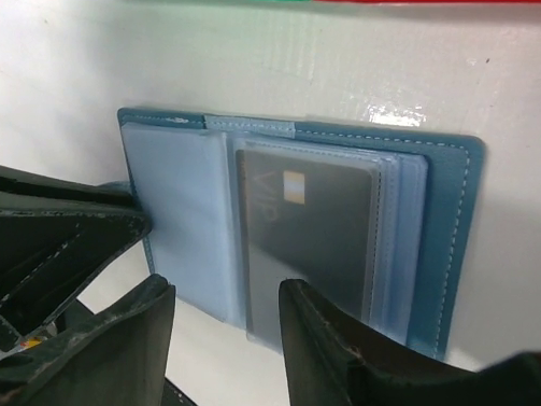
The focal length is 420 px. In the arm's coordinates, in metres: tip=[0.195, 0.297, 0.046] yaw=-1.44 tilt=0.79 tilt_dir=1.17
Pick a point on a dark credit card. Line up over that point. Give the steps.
Dark credit card: at (316, 228)
Going straight down, the gripper lands at: (271, 252)
Offset right in the image ≈ 0.019 m
Offset up in the image ≈ 0.018 m
Image right, in the arm's axes = (cos(yaw), sin(yaw)) = (cos(-1.44), sin(-1.44)) = (0.130, -0.991)
Image up, in the arm's axes = (-sin(yaw), cos(yaw)) = (0.991, 0.130)
Move = offset right * image right + offset up * image up = 0.019 * (0.130, -0.991) + 0.018 * (0.991, 0.130) = (0.020, -0.016) m
Goal = tip + move = (0.195, 0.297) + (0.020, -0.016) = (0.215, 0.281) m
Distance to move = sqrt(0.020^2 + (-0.016)^2) = 0.026 m
Lined up already (within 0.02 m)? 0.026 >= 0.02, so no
